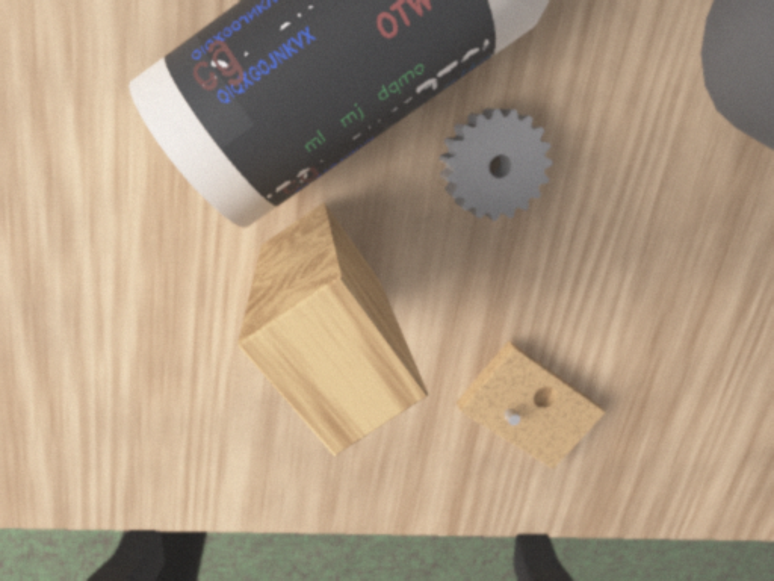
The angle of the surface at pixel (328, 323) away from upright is 90°.
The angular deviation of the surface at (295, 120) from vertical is 73°.
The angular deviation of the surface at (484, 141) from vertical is 90°.
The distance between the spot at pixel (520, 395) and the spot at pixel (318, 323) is 6.9 inches.
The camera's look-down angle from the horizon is 68°.
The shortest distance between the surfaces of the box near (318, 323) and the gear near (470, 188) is 2.0 inches.
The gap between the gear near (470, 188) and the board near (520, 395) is 2.8 inches.
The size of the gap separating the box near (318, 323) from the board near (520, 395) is 3.1 inches.
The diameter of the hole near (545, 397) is 0.5 inches.
